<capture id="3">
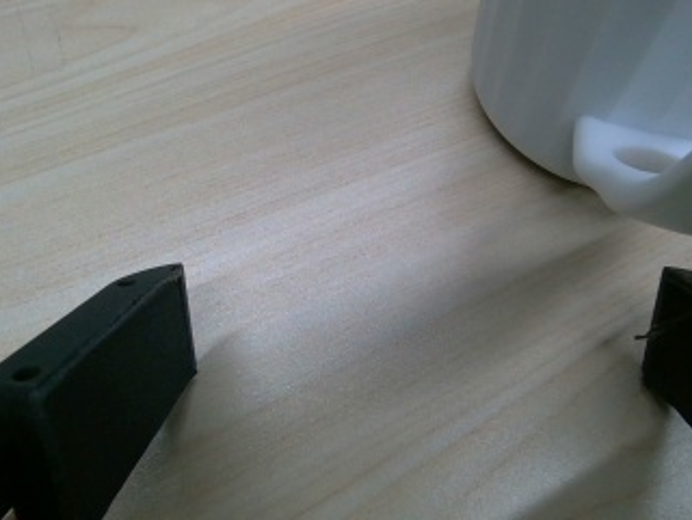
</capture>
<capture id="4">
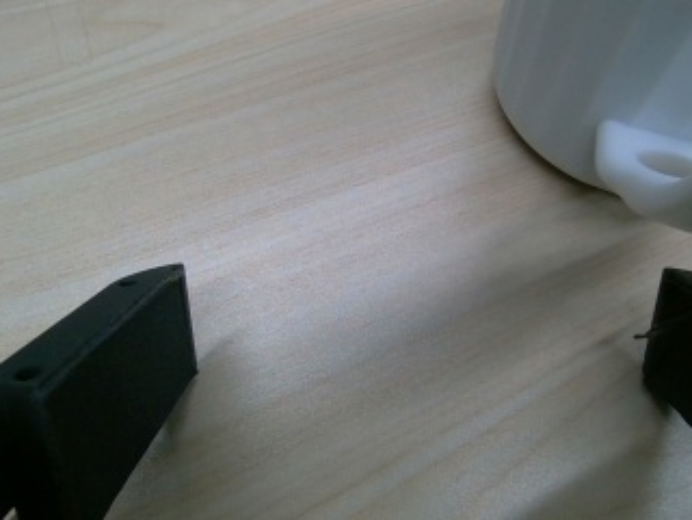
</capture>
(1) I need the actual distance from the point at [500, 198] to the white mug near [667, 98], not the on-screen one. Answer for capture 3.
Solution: 1.6 inches.
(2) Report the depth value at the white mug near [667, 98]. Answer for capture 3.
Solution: 3.3 inches.
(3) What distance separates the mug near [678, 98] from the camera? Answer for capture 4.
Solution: 3.3 inches.
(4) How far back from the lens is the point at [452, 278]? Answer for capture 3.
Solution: 4.2 inches.
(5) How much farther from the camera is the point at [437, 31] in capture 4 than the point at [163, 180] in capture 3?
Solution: 1.0 inches.
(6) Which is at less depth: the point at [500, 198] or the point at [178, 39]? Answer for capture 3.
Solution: The point at [500, 198].
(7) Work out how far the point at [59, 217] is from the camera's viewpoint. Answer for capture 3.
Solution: 4.7 inches.
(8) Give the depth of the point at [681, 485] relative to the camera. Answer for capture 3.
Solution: 3.3 inches.
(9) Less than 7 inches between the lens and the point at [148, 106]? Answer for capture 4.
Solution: Yes.
